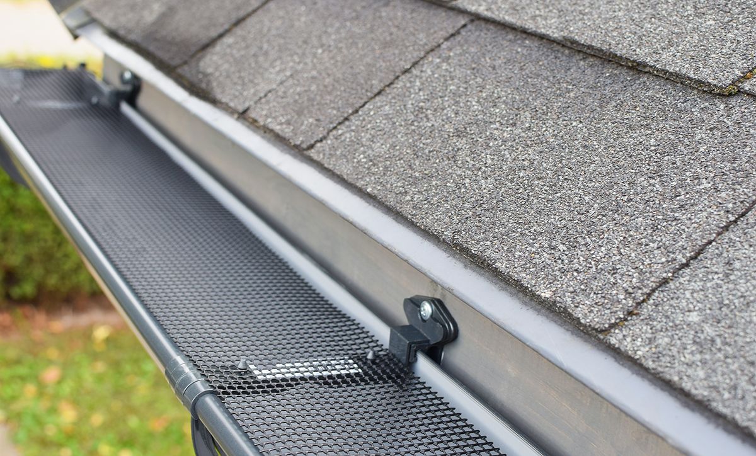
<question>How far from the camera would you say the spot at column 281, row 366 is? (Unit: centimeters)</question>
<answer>Close to 60 cm.</answer>
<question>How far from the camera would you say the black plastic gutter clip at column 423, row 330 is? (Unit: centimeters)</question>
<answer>Close to 62 cm.</answer>
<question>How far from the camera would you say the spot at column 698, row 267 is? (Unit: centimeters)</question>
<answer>Close to 50 cm.</answer>
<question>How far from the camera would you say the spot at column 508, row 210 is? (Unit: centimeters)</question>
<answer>Close to 57 cm.</answer>
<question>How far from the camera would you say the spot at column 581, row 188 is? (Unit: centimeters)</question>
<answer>Close to 56 cm.</answer>
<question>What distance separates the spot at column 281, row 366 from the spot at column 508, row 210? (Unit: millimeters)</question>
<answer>Somewhere around 150 mm.</answer>
